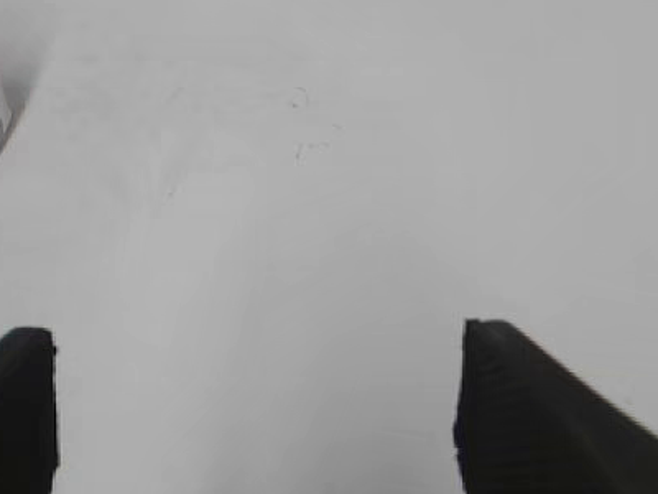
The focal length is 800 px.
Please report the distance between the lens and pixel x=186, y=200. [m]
0.429 meters.

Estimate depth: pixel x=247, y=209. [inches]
16.9 inches.

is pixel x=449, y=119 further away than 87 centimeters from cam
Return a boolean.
False

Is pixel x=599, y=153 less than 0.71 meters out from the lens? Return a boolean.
True

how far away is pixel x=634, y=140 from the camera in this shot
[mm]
489 millimeters.

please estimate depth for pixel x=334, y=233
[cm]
42.8 centimeters.

